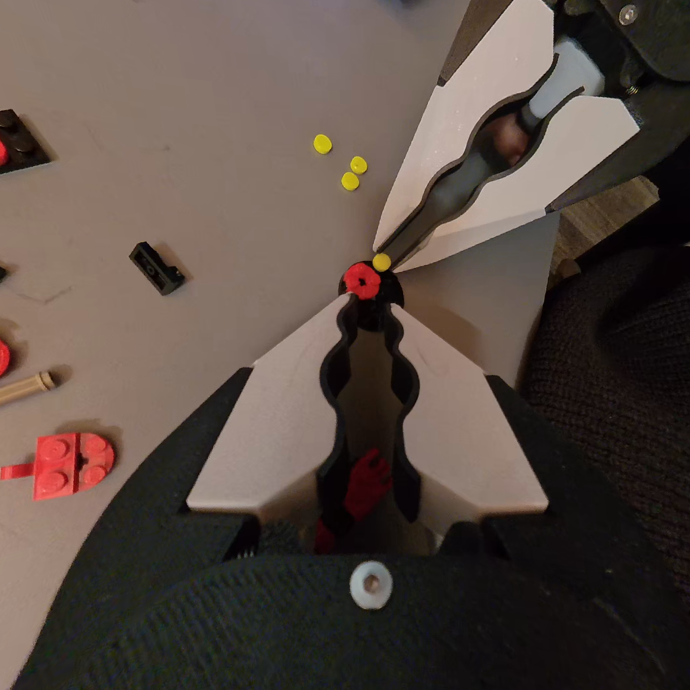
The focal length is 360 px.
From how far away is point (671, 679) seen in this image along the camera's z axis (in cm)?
4.2

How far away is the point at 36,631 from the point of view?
0.10 meters

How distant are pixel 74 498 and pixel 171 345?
4.9 cm

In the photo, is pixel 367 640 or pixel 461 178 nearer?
pixel 367 640

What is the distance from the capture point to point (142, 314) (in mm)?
125

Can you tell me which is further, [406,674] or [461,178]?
[461,178]

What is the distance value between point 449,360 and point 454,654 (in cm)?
6.6

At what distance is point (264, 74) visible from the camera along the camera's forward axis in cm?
16.1

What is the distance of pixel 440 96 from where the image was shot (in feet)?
0.42

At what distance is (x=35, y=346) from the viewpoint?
0.11 m

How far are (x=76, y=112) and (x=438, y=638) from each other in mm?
173

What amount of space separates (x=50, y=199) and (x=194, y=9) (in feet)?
0.34

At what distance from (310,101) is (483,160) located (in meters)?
0.11

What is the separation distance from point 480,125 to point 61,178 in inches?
5.60

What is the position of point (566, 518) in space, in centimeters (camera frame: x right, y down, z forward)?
(3.9, 3.0, 6.0)

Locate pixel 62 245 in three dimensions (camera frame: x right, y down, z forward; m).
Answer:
(-0.085, -0.031, 0.119)

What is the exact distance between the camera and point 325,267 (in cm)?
15.6

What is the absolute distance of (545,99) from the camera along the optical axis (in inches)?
5.56

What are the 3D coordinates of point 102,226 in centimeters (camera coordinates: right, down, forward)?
(-7.7, -3.9, 12.5)

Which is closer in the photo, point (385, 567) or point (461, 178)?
point (385, 567)

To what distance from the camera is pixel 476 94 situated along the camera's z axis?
12.6 cm
